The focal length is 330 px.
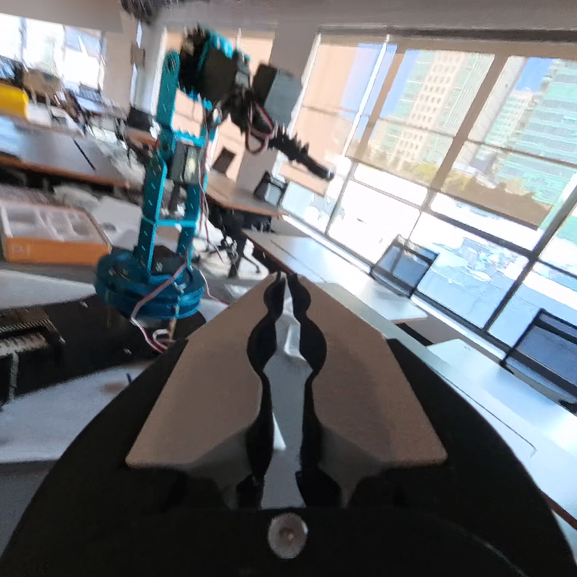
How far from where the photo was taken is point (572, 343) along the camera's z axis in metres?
1.929

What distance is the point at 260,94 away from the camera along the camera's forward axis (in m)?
0.270

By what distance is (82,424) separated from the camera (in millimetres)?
277

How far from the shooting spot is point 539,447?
0.492 m

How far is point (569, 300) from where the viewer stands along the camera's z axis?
282.2cm

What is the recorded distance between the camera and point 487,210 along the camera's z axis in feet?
10.877

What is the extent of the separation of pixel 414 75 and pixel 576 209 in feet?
7.395

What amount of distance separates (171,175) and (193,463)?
33.0 cm

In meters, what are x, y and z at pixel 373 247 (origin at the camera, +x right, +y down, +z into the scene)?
(1.099, -0.518, 4.305)

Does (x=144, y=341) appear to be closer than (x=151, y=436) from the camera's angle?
No

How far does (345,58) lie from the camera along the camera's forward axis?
4.403m

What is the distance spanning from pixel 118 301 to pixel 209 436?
0.330 meters

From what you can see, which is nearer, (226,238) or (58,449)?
(58,449)

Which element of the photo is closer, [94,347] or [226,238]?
[94,347]

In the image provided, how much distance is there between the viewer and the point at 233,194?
9.991ft

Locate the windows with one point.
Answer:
[498,181]

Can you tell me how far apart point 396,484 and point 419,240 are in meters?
4.094

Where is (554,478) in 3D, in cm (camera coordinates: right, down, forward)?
(36.1, 25.9, 43.5)
